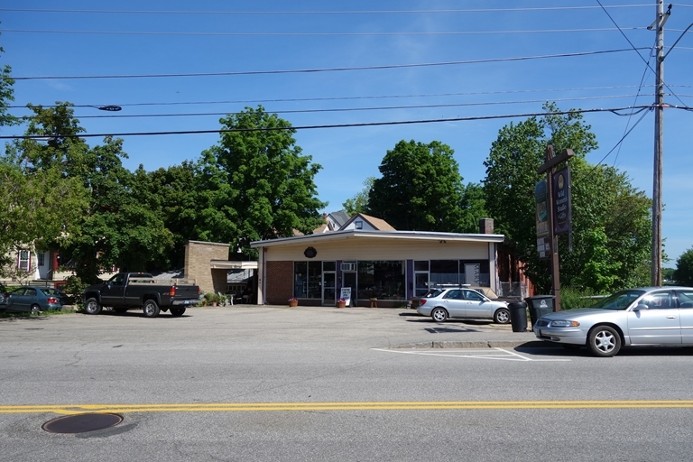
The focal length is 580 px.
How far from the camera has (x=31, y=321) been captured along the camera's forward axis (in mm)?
22812

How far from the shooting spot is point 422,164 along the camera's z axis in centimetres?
5553

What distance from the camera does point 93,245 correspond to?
33.3 m

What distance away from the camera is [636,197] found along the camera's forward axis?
44188 millimetres

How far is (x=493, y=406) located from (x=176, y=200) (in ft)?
131

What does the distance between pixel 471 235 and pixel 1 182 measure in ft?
68.6

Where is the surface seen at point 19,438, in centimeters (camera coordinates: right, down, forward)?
(-343, 218, 607)

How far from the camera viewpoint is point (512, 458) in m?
5.41

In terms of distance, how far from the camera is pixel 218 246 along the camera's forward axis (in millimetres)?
36938

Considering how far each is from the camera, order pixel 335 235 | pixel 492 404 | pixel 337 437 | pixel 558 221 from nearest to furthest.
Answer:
pixel 337 437, pixel 492 404, pixel 558 221, pixel 335 235

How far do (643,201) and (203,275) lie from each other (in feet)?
104

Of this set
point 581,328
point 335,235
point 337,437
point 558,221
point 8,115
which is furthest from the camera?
point 335,235

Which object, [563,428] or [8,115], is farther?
[8,115]

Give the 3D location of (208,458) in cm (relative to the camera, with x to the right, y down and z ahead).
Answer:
(-129, 214, 544)

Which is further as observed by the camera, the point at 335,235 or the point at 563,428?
the point at 335,235

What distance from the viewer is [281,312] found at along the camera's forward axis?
28578mm

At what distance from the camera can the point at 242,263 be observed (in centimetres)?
3684

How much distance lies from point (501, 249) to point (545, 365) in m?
24.5

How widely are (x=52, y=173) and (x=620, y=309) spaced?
800 inches

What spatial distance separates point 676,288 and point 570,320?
103 inches

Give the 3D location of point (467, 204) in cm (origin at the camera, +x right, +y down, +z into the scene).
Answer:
(1289, -283, 6141)

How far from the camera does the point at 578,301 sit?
845 inches
